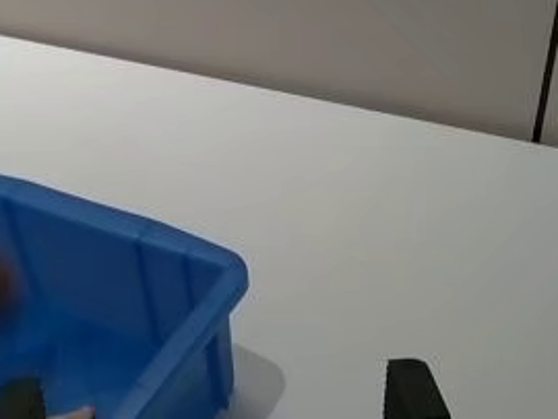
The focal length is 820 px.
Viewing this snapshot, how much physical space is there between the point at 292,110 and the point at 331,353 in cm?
20.5

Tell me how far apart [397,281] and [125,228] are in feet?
0.482

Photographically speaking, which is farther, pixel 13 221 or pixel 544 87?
pixel 544 87

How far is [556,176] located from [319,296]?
6.35 inches

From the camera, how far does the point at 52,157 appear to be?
51.4 centimetres

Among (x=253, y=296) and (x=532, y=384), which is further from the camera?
(x=253, y=296)

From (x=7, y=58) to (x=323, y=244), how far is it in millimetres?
324

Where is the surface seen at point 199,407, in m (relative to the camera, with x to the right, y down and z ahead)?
(-0.033, 0.081, 0.332)

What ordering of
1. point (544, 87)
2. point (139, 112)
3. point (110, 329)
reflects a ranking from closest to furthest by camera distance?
point (110, 329) → point (544, 87) → point (139, 112)

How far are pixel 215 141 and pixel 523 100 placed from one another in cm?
18.6

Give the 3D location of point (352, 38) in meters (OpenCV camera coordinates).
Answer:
(0.045, -0.109, 0.521)

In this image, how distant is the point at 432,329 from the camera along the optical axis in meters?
0.393

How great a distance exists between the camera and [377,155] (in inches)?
19.56

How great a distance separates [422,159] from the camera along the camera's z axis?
493 mm

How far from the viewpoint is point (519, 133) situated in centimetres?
51.0

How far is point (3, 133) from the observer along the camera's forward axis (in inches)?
21.24

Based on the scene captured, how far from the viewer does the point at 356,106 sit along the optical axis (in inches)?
21.57

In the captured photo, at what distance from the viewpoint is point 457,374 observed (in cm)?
37.2

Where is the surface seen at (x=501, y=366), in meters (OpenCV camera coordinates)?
(0.097, 0.069, 0.375)

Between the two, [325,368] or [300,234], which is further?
[300,234]

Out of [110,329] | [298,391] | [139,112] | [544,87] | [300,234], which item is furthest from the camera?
[139,112]

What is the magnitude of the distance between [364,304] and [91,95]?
26.9 centimetres

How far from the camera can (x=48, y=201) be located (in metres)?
0.360
